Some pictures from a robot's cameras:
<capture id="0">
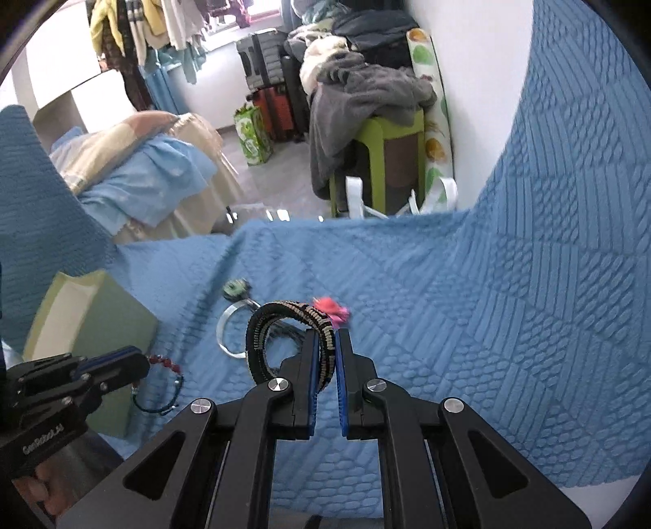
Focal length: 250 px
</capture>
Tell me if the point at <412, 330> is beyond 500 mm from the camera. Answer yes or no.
No
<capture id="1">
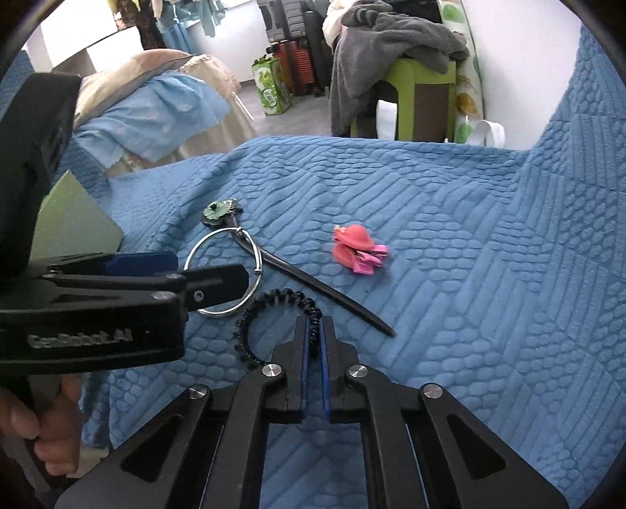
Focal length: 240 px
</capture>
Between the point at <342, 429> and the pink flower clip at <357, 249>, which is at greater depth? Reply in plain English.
The pink flower clip at <357, 249>, by depth.
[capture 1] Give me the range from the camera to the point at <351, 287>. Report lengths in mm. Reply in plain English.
Roughly 145 mm from the viewpoint.
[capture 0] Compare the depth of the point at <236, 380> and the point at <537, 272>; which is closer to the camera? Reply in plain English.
That would be the point at <537, 272>.
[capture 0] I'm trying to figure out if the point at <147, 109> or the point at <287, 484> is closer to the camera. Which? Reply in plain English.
The point at <287, 484> is in front.
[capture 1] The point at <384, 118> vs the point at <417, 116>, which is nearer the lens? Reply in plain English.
That's the point at <384, 118>.
